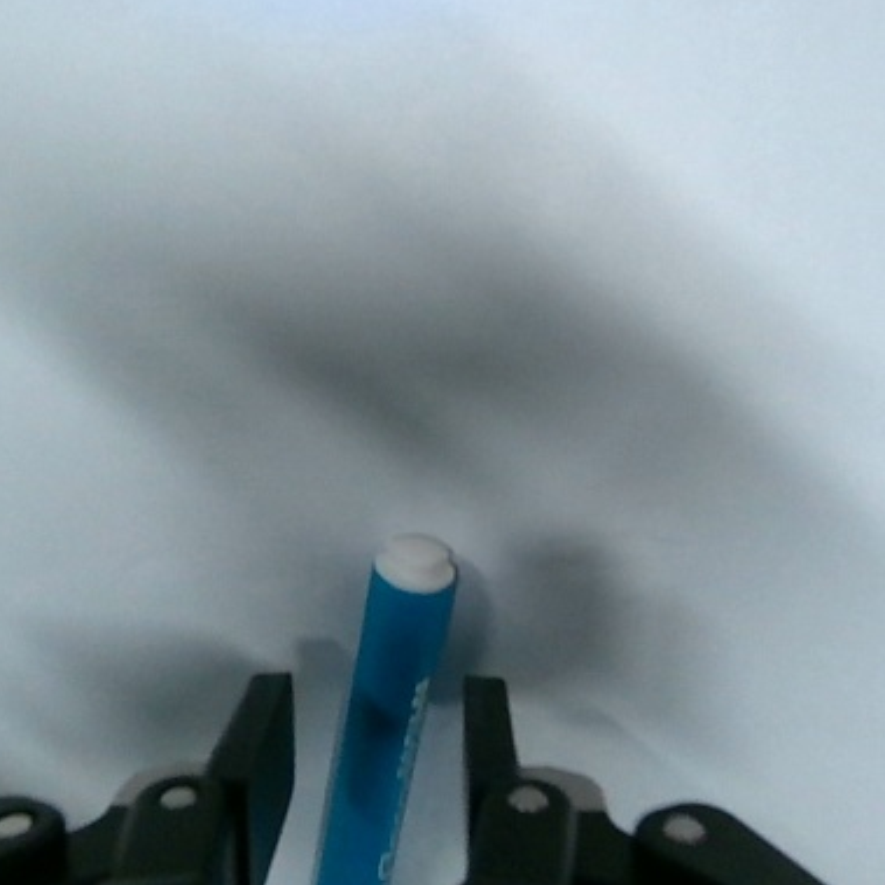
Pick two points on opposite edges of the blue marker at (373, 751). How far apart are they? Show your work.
True size: about 1.6 cm
Opposite edges: (336, 744), (414, 759)
Apparent size = sqrt((414 - 336)^2 + (759 - 744)^2) = 79 px
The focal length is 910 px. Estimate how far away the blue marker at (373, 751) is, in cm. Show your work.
Depth = focal length * true size / apparent size = 910 * 1.6 / 79 = 18.4 cm
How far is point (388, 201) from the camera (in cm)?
16.3
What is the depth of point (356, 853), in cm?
18.1
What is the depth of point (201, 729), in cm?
18.8
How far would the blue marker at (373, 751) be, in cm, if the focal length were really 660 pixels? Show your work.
Depth = focal length * true size / apparent size = 660 * 1.6 / 79 = 13.4 cm
